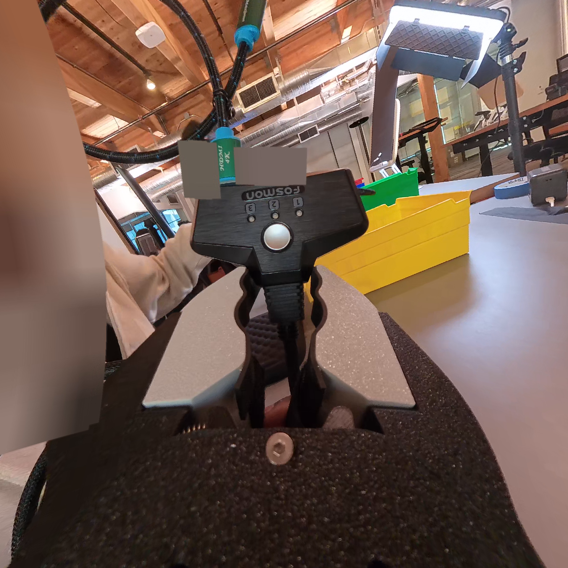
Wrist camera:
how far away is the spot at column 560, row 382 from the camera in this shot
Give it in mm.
174mm
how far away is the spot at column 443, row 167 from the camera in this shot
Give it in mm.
4420mm
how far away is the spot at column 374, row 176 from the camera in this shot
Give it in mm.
3896mm
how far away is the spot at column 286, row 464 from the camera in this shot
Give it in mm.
48mm
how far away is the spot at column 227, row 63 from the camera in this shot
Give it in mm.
4050mm
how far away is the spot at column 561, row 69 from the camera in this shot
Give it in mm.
2332mm
